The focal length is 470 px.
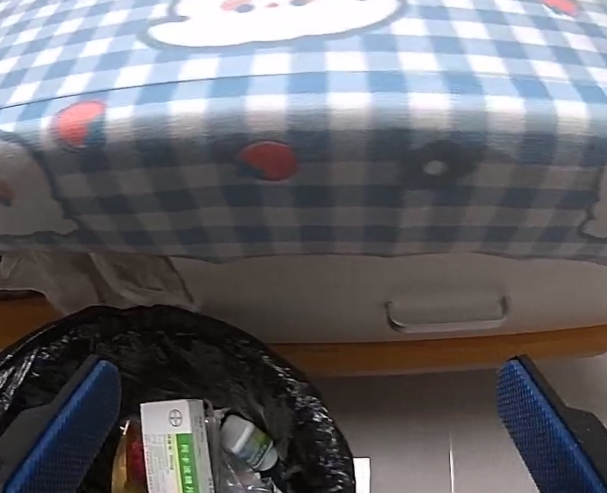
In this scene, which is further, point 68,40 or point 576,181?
point 68,40

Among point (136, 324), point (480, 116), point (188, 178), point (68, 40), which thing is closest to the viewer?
point (480, 116)

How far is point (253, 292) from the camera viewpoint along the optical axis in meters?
0.345

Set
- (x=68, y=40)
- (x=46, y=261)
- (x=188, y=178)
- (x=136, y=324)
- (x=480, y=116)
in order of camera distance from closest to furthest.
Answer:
1. (x=480, y=116)
2. (x=188, y=178)
3. (x=68, y=40)
4. (x=136, y=324)
5. (x=46, y=261)

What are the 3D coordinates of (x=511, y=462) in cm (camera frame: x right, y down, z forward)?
(25.4, 26.8, 49.5)

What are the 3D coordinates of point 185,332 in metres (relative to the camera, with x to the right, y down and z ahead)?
(-0.088, 0.064, 0.339)

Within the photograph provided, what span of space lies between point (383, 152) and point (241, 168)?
0.180ft

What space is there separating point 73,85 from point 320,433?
0.248 meters

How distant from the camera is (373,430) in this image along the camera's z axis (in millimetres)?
536

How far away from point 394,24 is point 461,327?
236 millimetres

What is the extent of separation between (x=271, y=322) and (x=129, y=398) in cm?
16.8

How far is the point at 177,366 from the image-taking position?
380 mm

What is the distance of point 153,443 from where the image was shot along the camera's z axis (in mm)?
380

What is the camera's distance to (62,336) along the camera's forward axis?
12.96 inches

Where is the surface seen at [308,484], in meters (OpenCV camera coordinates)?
(0.002, 0.159, 0.286)

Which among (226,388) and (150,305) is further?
(226,388)

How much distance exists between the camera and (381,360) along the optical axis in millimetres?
408

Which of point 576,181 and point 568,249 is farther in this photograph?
point 568,249

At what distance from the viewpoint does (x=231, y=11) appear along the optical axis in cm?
20.6

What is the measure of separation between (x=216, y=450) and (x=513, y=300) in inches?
11.56

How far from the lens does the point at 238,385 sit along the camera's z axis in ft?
1.252

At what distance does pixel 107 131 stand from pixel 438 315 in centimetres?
27.3

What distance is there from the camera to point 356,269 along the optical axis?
31.8 centimetres
